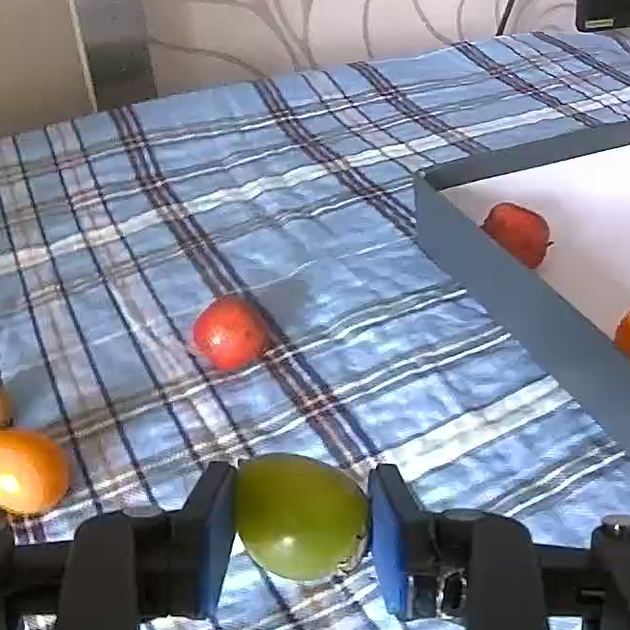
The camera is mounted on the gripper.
Along the camera's axes, how far is it from the small red round fruit at <227, 333> to the smooth green oval fruit at <299, 517> in each of left/right, up/down and forward/back?
A. left 0.03 meters, then up 0.03 meters, then back 0.15 meters B. right 0.03 meters, then up 0.03 meters, then back 0.15 meters C. right 0.03 meters, then down 0.03 meters, then back 0.15 meters D. left 0.03 meters, then down 0.03 meters, then back 0.15 meters
C.
Suppose the fingers open to 0.02 meters. Is the small red round fruit at <227, 333> too wide to slip between them?
A. No B. Yes
B.
